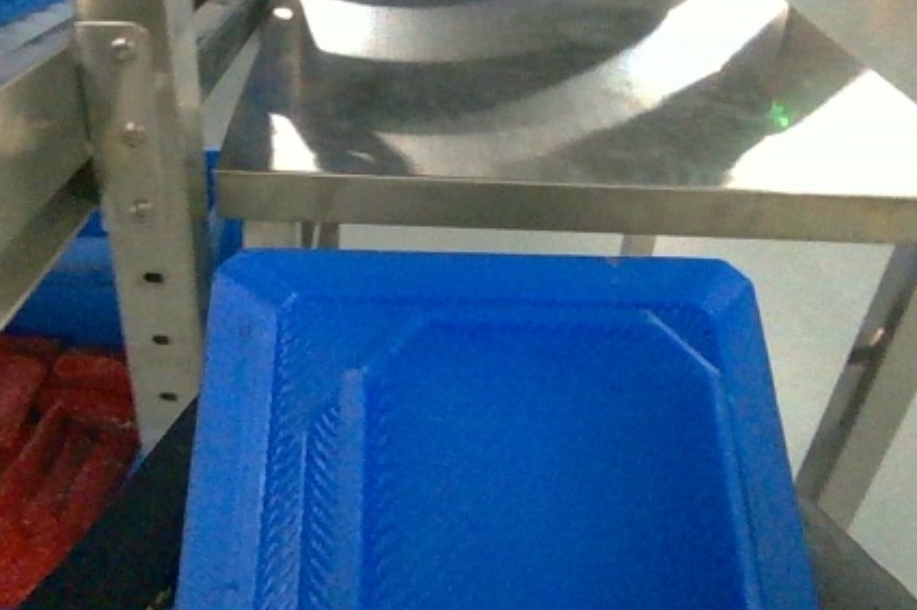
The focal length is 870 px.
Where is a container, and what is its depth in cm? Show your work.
Position in the image: (486, 470)
Edges: (193, 474), (788, 474)
Size in the image = 788 − 193 = 595 px
True size ≈ 4.4 cm
Distance = focal length × true size ÷ size in the image = 870 × 4.4 ÷ 595 = 6.4 cm
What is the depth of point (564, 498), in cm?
6.4
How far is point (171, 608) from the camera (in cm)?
6.1
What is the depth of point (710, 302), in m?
0.069
